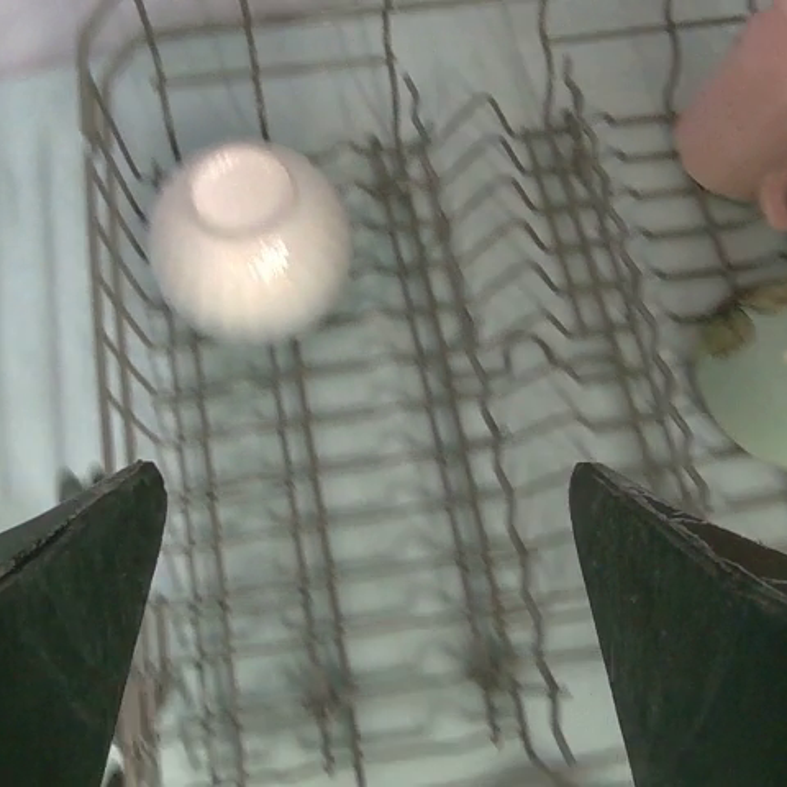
For it to be horizontally centred in the picture, the pink mug would have to travel to the left.
The side of the image the pink mug must move toward to reach the white bowl seen at column 248, row 220 is the left.
